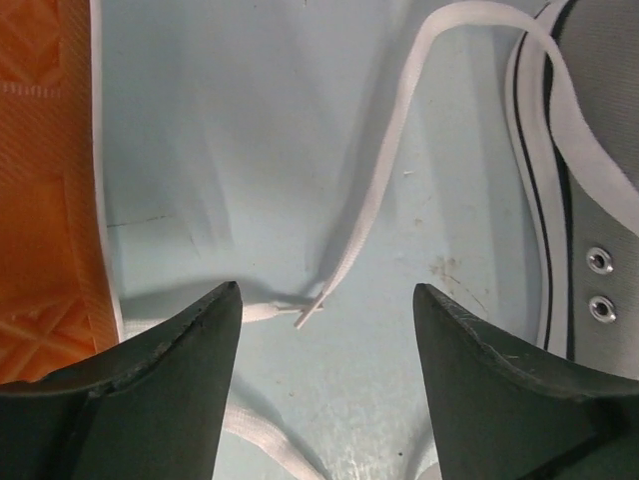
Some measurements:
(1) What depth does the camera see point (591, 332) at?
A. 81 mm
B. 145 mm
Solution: B. 145 mm
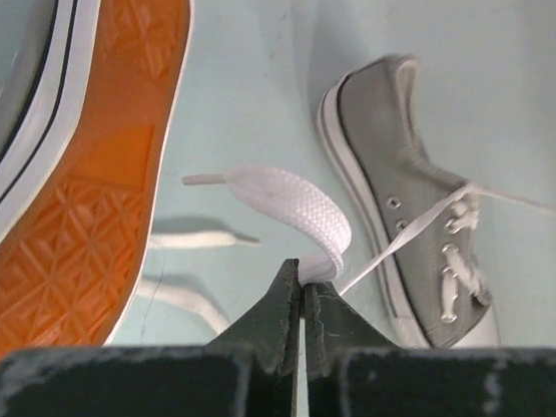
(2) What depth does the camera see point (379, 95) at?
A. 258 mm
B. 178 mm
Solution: A. 258 mm
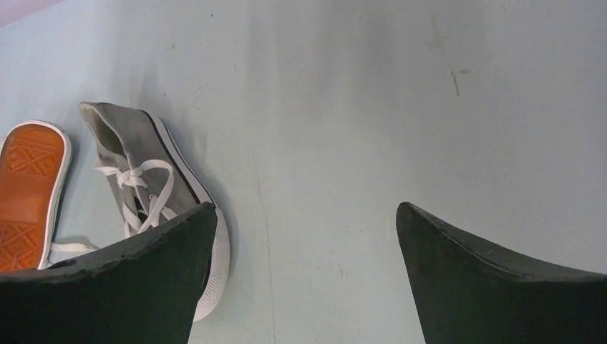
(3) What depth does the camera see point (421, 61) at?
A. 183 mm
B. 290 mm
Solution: B. 290 mm
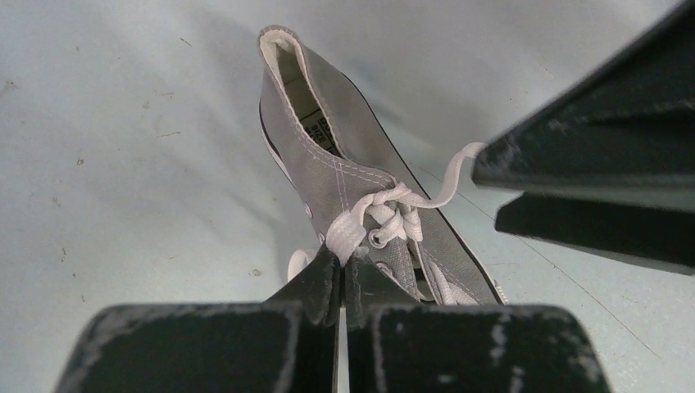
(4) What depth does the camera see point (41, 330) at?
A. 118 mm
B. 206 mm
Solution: B. 206 mm
